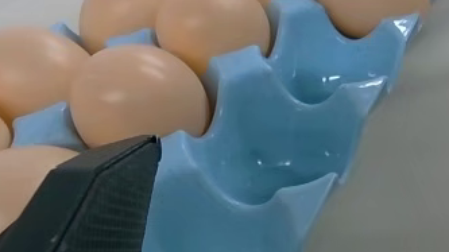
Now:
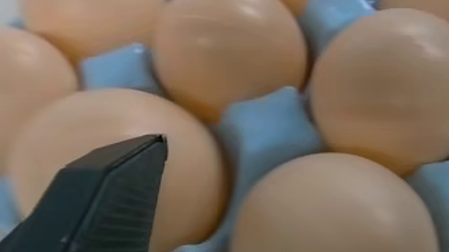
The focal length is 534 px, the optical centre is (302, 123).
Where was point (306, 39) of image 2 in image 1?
[207, 93]
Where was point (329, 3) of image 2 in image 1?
[226, 60]
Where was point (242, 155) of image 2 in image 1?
hidden
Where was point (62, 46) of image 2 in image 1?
out of view
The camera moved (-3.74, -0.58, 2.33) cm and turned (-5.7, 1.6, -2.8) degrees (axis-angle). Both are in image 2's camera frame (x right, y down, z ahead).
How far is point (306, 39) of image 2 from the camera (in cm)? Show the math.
Same point in image 1: (207, 93)
Lens distortion: small
With the camera's turn undone = (207, 93) rotated by (5.7, -1.6, 2.8) degrees = (193, 34)
Parallax in x = 193 - 306 = -113 px
Pixels from centre = 193 - 302 = -109 px
Depth = (focal length · move right - pixels from centre · move ahead) / parallax = (534 · (-3.74) - (-109) · 2.33) / (-113) = (-1997.16 - (-253.97)) / (-113) = -1743.19 / (-113) = 15.4 cm
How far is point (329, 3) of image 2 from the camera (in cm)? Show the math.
Same point in image 1: (226, 60)
Lens distortion: small
With the camera's turn undone = (226, 60) rotated by (5.7, -1.6, 2.8) degrees = (214, 1)
Parallax in x = 214 - 329 = -115 px
Pixels from centre = 214 - 302 = -88 px
Depth = (focal length · move right - pixels from centre · move ahead) / parallax = (534 · (-3.74) - (-88) · 2.33) / (-115) = (-1997.16 - (-205.04)) / (-115) = -1792.12 / (-115) = 15.6 cm
